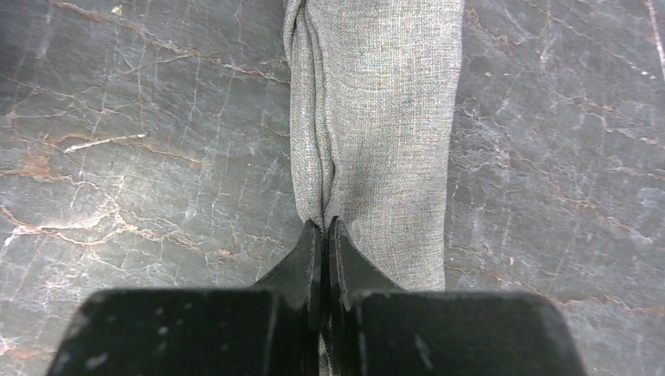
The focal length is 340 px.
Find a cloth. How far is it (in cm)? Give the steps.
Pixel: (372, 50)
Opposite edges: (290, 138), (448, 145)
Size in pixels = √((448 − 290)² + (145 − 138)²) = 158 px
Actual size ≈ 7.7 cm
Distance = focal length × actual size / size in pixels = 340 × 7.7 / 158 = 16.6 cm
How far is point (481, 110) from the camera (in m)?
0.191
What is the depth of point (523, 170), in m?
0.199
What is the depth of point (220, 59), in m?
0.160
